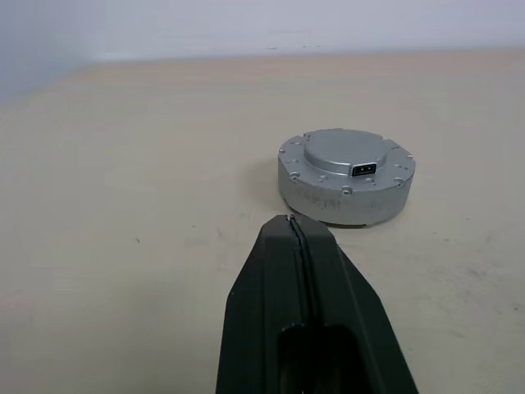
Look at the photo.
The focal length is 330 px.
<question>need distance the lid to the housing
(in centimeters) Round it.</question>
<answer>4</answer>
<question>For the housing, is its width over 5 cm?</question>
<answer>yes</answer>
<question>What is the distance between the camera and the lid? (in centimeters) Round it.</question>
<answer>21</answer>
